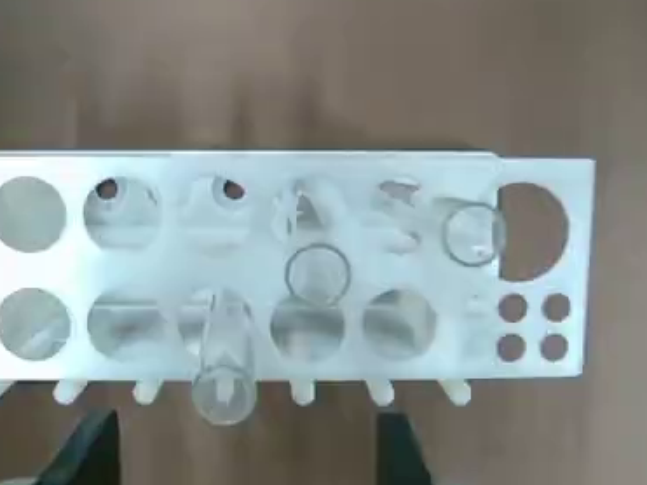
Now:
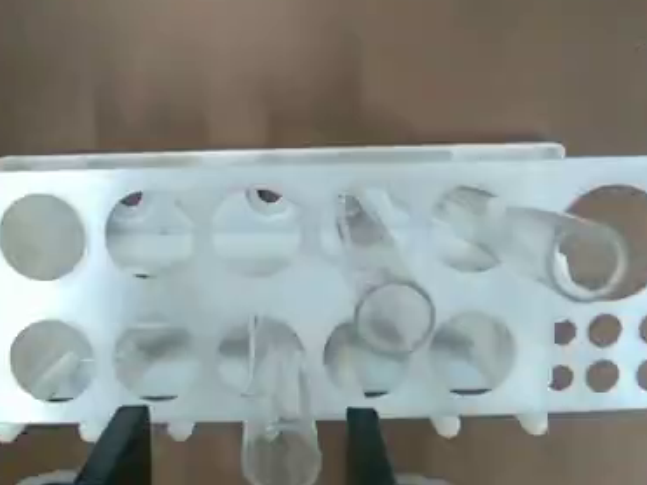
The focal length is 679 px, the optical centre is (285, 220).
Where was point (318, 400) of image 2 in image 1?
[262, 361]
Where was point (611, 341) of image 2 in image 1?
[518, 317]
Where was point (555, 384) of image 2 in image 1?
[471, 354]
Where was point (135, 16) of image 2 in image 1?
[116, 28]
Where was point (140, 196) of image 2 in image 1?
[115, 184]
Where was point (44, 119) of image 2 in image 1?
[30, 118]
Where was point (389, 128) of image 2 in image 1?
[343, 135]
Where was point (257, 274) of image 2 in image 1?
[214, 252]
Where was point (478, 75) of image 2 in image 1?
[423, 90]
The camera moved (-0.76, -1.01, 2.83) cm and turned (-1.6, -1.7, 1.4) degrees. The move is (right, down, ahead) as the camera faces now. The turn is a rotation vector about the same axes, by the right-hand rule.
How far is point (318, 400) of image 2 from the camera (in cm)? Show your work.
Match in image 1: (262, 361)
Lens distortion: small
With the camera's turn undone = (262, 361) rotated by (1.6, 1.7, -1.4) degrees = (285, 342)
Shift in y = 342 - 400 = -58 px
Pixels from centre = 342 - 220 = 122 px
Depth = (focal length * move down - pixels from centre * move ahead) / shift = (679 * (-1.01) - 122 * 2.83) / (-58) = (-685.79 - 345.26) / (-58) = -1031.05 / (-58) = 17.8 cm
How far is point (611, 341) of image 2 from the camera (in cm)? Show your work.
Match in image 1: (518, 317)
Lens distortion: small
With the camera's turn undone = (518, 317) rotated by (1.6, 1.7, -1.4) degrees = (542, 293)
Shift in x = 542 - 611 = -69 px
Pixels from centre = 542 - 285 = 257 px
Depth = (focal length * move right - pixels from centre * move ahead) / shift = (679 * (-0.76) - 257 * 2.83) / (-69) = (-516.04 - 727.31) / (-69) = -1243.35 / (-69) = 18.0 cm
